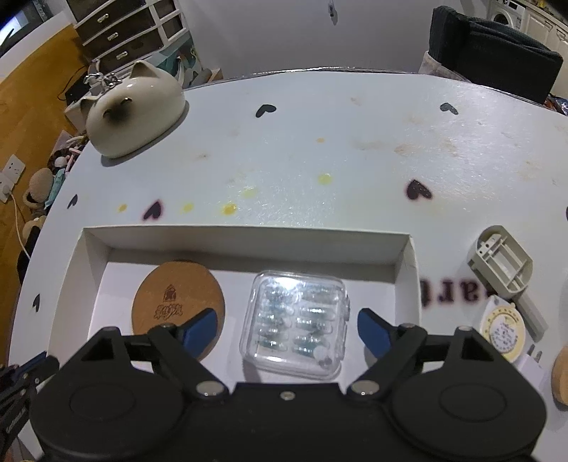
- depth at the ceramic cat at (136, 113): 294 mm.
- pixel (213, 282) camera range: 216 mm.
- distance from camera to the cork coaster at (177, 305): 211 mm.
